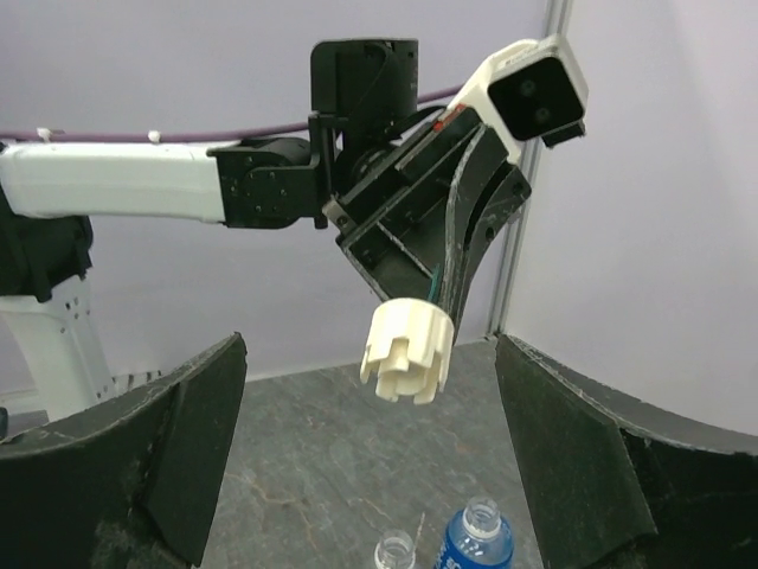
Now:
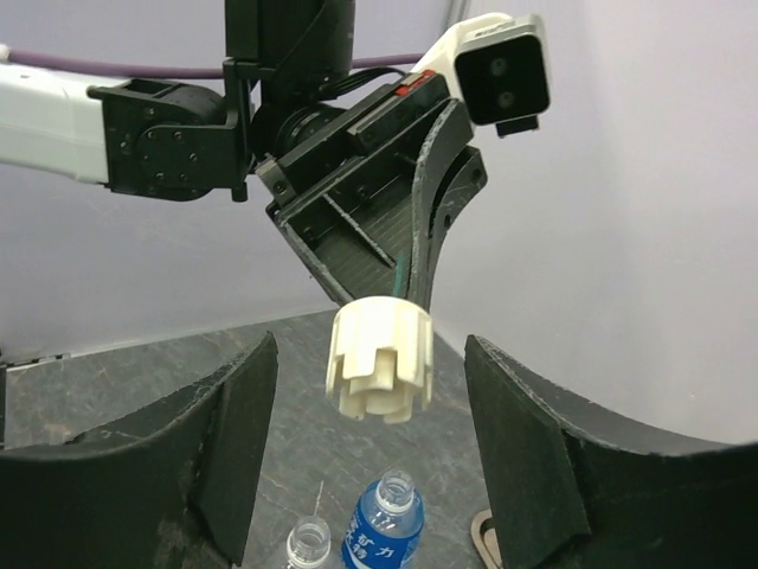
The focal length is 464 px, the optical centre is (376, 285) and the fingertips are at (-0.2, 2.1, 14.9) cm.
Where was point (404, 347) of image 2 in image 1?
[415, 336]
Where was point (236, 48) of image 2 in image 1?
[319, 103]
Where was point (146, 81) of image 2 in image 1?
[253, 139]
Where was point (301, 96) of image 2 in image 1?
[372, 139]
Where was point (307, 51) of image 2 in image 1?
[373, 102]
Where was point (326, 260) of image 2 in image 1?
[380, 277]
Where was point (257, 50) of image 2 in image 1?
[335, 104]
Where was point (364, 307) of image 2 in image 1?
[388, 308]
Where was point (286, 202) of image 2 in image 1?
[348, 232]
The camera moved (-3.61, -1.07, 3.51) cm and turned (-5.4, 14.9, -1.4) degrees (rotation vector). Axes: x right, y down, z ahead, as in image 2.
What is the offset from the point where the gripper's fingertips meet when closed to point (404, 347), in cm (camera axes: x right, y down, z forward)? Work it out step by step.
In image 1: (415, 336)
Lens distortion: small
Corrected for the turn = (415, 336) rotated by (5.4, -14.9, 1.4) degrees = (293, 292)
Shift in x = 293 - 404 = -111 px
Pixels from centre = 293 - 376 = -83 px
Depth = (focal length * move right - pixels from centre * move ahead) / shift = (464 * (-3.61) - (-83) * 3.51) / (-111) = (-1675.04 - (-291.33)) / (-111) = -1383.71 / (-111) = 12.5 cm
Right of the camera = (x - centre x) * depth / focal length = (404 - 376) * 12.5 / 464 = 0.8 cm
Down from the camera = (y - centre y) * depth / focal length = (347 - 285) * 12.5 / 464 = 1.7 cm
Offset = (right, down, depth) - fingertips = (0.8, 1.7, 12.5) - (-0.2, 2.1, 14.9) = (1.0, -0.4, -2.4) cm
Is that point where the fingertips would close? no
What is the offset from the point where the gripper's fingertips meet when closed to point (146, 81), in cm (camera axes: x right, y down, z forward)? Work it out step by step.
In image 1: (253, 139)
Lens distortion: too large to triangulate
Estimated depth: about 26.4 cm
Right of the camera: about -13.3 cm
Down from the camera: about -11.8 cm
Offset = (right, down, depth) - fingertips = (-13.3, -11.8, 26.4) - (-0.2, 2.1, 14.9) = (-13.1, -13.9, 11.5) cm
Is that point where the fingertips would close? no
